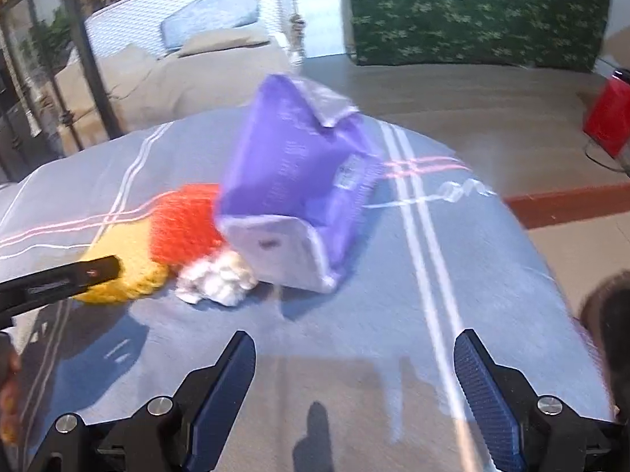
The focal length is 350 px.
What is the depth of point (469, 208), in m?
0.261
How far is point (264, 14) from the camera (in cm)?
134.0
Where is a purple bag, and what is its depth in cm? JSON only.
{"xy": [293, 188], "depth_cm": 21.0}
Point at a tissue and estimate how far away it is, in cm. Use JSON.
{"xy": [219, 279], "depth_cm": 22.2}
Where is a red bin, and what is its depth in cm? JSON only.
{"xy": [616, 113], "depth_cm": 111.1}
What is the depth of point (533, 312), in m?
0.189
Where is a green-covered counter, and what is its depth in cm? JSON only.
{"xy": [476, 11], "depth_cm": 165.0}
